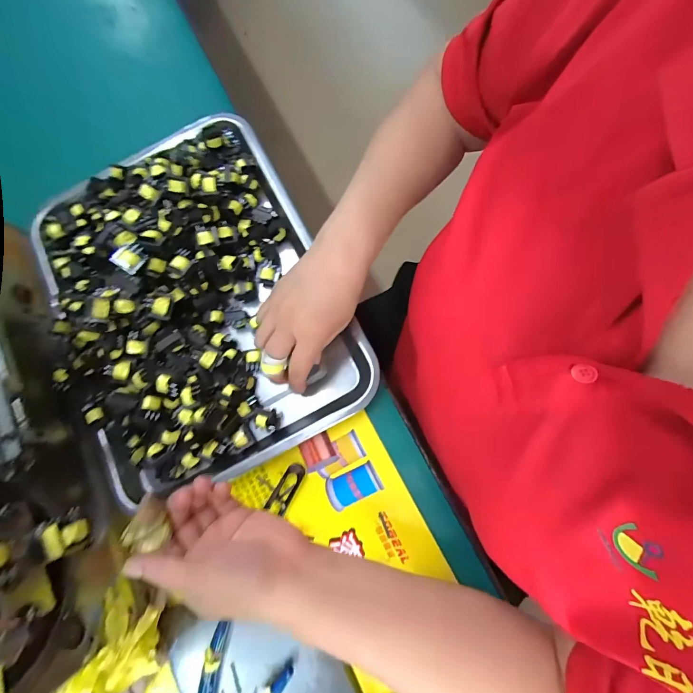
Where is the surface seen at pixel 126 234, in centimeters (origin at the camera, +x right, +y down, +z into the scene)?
(-20.6, -10.5, 33.4)

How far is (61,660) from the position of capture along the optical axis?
24.6 cm

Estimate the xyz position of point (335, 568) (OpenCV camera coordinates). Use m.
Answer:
(-0.008, 0.164, 0.264)

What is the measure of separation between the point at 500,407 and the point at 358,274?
0.160 meters

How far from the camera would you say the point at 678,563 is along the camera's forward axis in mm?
148

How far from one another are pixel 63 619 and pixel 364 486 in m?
0.246

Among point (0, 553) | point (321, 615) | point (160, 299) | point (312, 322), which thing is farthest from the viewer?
point (160, 299)

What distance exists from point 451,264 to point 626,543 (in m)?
0.179

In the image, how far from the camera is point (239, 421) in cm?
34.9

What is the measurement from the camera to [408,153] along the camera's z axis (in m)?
0.328

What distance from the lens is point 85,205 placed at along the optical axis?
0.413 meters

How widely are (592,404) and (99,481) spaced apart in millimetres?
438

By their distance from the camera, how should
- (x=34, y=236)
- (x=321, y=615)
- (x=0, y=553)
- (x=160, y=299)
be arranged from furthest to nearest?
(x=34, y=236)
(x=160, y=299)
(x=321, y=615)
(x=0, y=553)

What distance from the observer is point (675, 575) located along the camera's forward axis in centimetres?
15.0

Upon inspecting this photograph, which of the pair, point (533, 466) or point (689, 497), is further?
point (533, 466)

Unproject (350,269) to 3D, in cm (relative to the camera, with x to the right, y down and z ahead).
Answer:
(0.3, -6.7, 30.8)

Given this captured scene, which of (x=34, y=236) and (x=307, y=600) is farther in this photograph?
(x=34, y=236)

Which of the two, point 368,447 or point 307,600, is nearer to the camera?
point 307,600

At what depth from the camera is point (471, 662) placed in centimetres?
23.4

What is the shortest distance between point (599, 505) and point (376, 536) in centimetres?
21.8

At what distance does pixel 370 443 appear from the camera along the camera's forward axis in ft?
1.160

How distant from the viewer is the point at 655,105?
14.6cm

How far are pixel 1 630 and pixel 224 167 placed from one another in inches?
16.01
